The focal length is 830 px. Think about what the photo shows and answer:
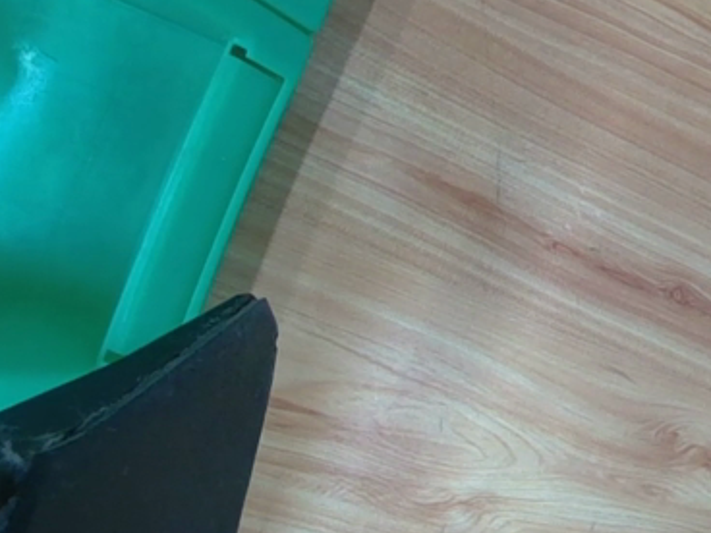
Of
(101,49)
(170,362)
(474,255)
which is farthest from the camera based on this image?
(474,255)

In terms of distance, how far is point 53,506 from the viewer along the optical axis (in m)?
0.087

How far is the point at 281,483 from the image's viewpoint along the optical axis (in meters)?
0.306

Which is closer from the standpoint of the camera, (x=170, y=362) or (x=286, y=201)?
(x=170, y=362)

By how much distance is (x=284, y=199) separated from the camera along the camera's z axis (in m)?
0.291

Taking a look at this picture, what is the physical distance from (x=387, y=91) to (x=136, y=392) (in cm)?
19.9

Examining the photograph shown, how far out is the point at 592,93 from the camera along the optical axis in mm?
292

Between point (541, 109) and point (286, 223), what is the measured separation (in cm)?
9.8

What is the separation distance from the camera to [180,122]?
283mm

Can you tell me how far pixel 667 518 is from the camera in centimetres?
31.9

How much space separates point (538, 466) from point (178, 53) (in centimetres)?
19.4

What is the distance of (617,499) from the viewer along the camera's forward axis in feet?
1.038

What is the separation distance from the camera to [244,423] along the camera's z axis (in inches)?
5.55

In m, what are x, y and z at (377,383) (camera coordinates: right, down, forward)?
(0.009, 0.041, 0.303)

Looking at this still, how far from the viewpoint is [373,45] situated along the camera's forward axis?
0.285 meters

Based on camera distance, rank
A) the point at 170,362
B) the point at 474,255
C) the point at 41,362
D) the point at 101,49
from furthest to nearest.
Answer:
the point at 474,255, the point at 101,49, the point at 41,362, the point at 170,362

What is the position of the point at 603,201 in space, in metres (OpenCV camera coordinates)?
(0.092, -0.024, 0.298)

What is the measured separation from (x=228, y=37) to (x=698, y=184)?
0.179 meters

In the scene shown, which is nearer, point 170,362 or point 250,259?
point 170,362

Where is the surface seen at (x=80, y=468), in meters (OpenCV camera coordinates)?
(-0.027, 0.020, 0.091)

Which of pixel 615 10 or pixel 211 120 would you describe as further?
pixel 615 10

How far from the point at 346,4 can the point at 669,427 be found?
0.200m

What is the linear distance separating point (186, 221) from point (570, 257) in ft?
0.449
